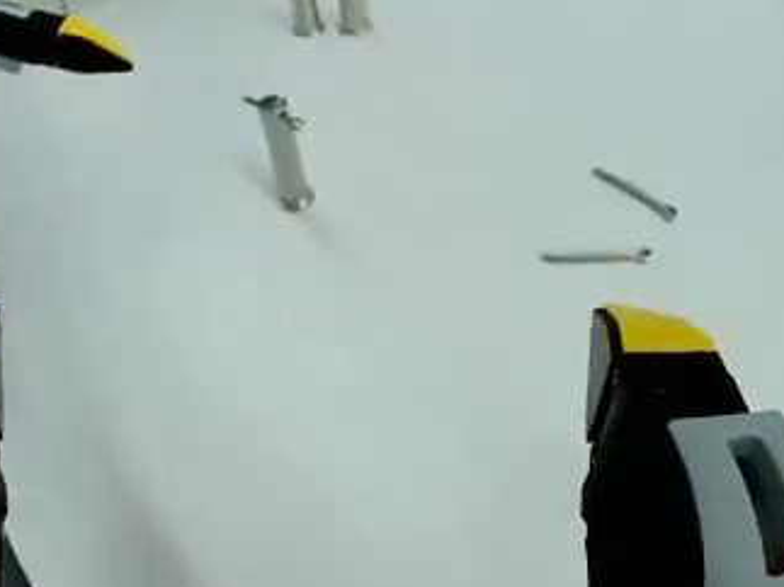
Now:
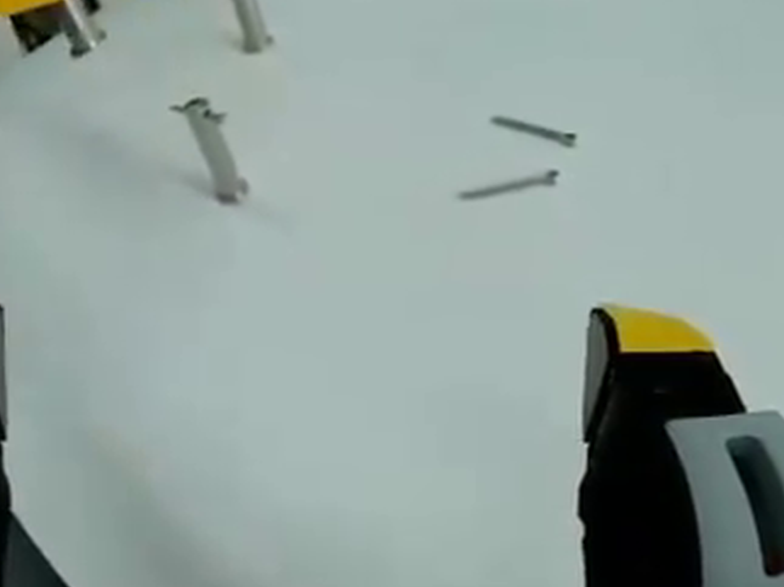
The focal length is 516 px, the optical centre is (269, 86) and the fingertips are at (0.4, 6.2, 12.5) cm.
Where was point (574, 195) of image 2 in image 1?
[664, 275]
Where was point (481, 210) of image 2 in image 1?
[564, 277]
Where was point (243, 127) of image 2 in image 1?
[323, 125]
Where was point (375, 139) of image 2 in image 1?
[463, 168]
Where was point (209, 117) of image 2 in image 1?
[285, 120]
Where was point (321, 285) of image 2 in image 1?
[373, 332]
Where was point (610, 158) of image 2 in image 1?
[705, 242]
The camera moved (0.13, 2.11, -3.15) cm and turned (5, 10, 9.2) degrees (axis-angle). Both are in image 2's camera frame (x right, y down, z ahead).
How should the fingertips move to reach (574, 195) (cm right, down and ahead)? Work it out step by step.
Match in image 1: (664, 275)
Lens distortion: too large to triangulate
Depth by eye ≈ 21.5 cm
Right of the camera ≈ 14.7 cm
Down from the camera ≈ 5.3 cm
From the fingertips = (right, down, depth) - fingertips = (14.7, 5.3, 21.5) - (0.4, 6.2, 12.5) = (14.3, -0.9, 9.0) cm
Between the fingers? no
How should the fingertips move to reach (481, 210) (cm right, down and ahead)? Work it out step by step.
Match in image 1: (564, 277)
Lens distortion: too large to triangulate
Depth by eye ≈ 22.7 cm
Right of the camera ≈ 10.1 cm
Down from the camera ≈ 6.0 cm
From the fingertips = (right, down, depth) - fingertips = (10.1, 6.0, 22.7) - (0.4, 6.2, 12.5) = (9.7, -0.2, 10.2) cm
Between the fingers? no
